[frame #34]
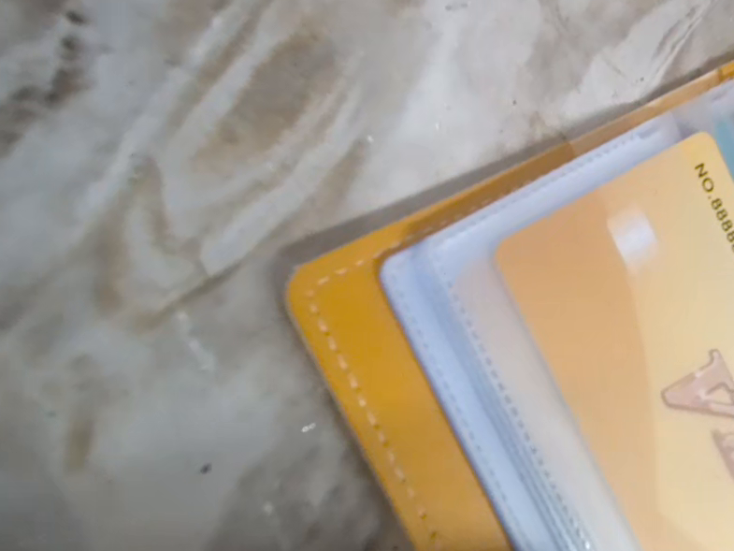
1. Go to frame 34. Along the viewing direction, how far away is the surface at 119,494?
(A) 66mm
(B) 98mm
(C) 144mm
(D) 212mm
(B) 98mm
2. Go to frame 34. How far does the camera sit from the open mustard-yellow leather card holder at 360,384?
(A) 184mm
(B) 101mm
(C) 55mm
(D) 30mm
(B) 101mm
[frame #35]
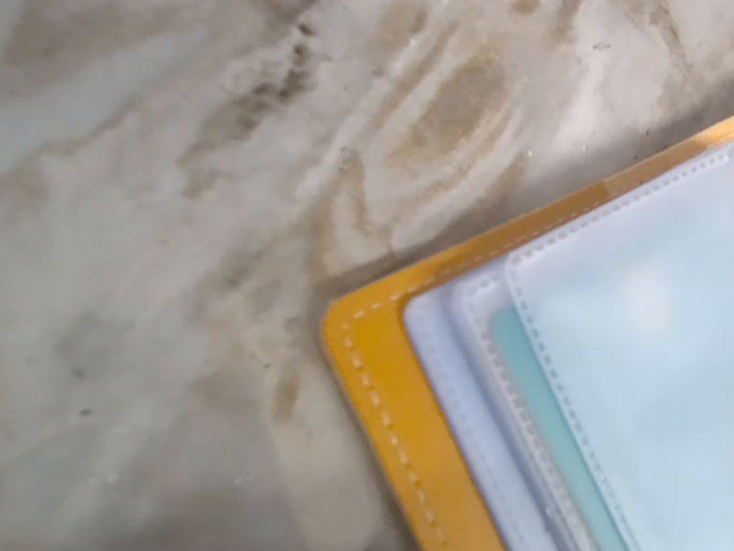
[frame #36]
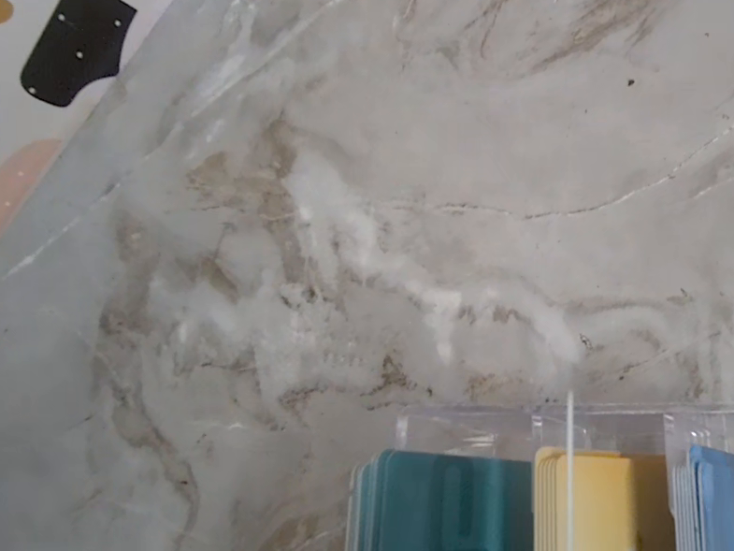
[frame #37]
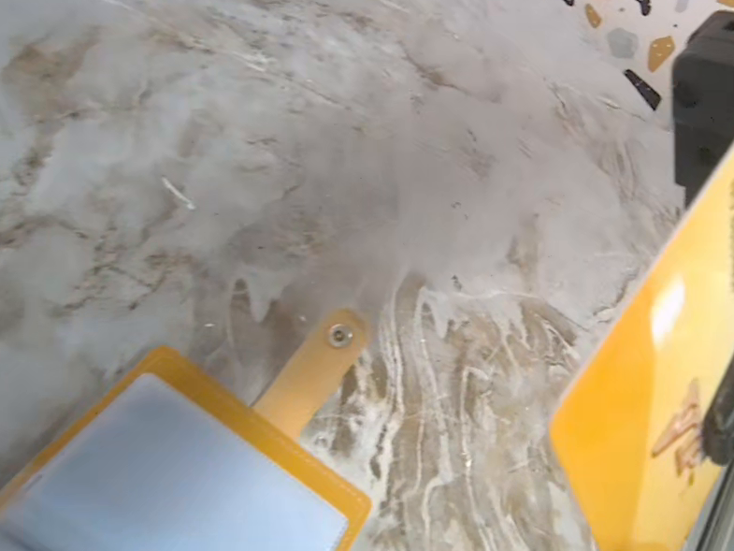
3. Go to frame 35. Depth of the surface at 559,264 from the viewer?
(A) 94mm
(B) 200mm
(A) 94mm
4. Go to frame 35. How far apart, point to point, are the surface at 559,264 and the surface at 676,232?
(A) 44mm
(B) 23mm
(B) 23mm
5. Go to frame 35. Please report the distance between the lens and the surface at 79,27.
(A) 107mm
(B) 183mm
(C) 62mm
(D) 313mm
(A) 107mm
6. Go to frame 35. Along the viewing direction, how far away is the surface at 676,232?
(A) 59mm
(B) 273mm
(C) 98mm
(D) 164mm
(C) 98mm
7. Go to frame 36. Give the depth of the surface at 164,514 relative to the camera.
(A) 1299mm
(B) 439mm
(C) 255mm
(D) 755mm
(C) 255mm
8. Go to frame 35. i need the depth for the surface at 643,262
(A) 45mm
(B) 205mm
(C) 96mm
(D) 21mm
(C) 96mm
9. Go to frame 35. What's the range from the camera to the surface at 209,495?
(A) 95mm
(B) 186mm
(A) 95mm
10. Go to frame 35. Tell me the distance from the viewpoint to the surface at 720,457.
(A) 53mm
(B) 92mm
(B) 92mm
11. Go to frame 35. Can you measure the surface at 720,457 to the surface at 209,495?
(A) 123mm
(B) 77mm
(B) 77mm
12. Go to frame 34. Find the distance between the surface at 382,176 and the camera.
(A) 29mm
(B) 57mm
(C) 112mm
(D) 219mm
(C) 112mm
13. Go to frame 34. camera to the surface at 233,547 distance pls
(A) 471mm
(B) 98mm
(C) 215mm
(B) 98mm
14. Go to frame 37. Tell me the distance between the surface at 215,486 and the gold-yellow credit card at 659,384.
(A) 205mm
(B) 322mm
(A) 205mm
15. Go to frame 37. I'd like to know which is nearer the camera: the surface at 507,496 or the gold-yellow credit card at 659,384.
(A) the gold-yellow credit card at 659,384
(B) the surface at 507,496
(A) the gold-yellow credit card at 659,384
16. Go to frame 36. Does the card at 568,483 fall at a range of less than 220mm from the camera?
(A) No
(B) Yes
(B) Yes
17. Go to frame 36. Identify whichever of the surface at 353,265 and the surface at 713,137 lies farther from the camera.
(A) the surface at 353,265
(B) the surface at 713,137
(A) the surface at 353,265
